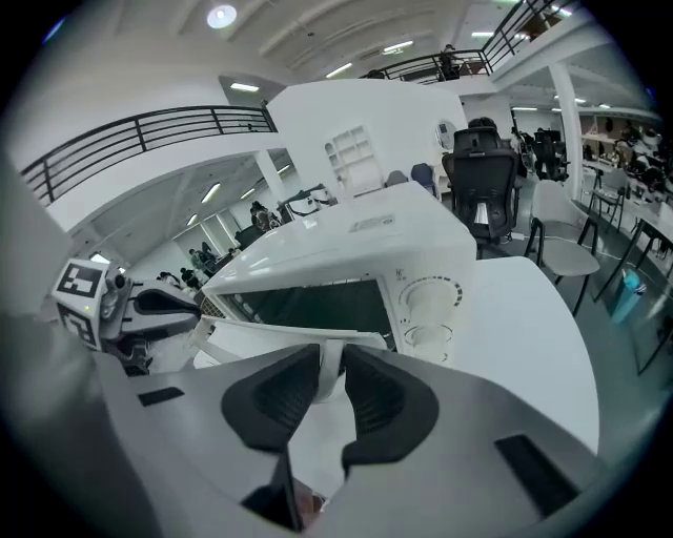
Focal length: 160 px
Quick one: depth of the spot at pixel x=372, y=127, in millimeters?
Approximately 2402 mm.
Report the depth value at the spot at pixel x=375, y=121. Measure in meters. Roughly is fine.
Approximately 2.32 m.
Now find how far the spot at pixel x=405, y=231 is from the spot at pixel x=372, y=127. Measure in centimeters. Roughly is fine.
Approximately 353 cm.
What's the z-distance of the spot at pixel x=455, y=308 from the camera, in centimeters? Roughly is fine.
Approximately 12 cm.
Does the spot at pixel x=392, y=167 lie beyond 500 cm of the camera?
No.
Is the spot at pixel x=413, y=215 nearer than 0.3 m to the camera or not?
Yes.
